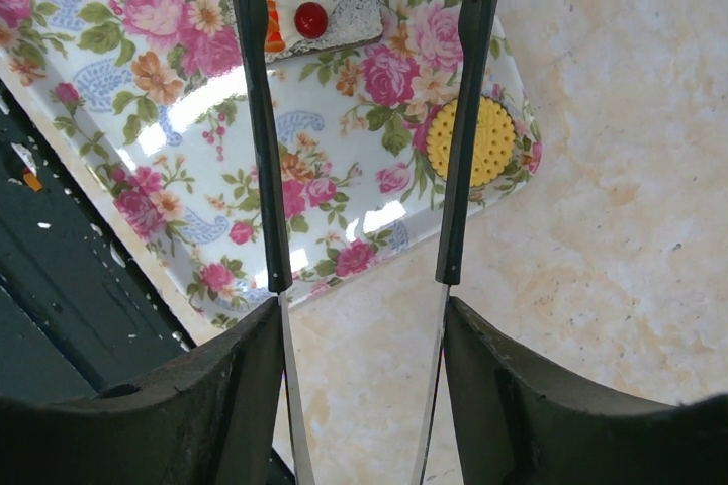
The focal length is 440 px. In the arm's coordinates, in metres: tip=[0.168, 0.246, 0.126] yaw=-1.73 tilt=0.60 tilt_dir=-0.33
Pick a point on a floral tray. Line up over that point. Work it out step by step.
Floral tray: at (128, 70)
Spot straight below the gripper: (345, 229)
Error right in the picture ≈ -0.107 m
Error up in the picture ≈ 0.083 m
Picture right, in the arm's axes = (cos(yaw), sin(yaw)) = (cos(-1.73), sin(-1.73)) = (-0.159, -0.987)
Picture up, in the arm's axes = (-sin(yaw), cos(yaw)) = (0.987, -0.159)
Move = error right * picture right + error up * picture up = -0.107 * (-0.159, -0.987) + 0.083 * (0.987, -0.159) = (0.099, 0.092) m
Goal = tip + move = (0.168, 0.246) + (0.099, 0.092) = (0.267, 0.338) m
Distance to move = sqrt(0.099^2 + 0.092^2) = 0.135 m
Lined up before the move (within 0.02 m)? 0.135 >= 0.02, so no
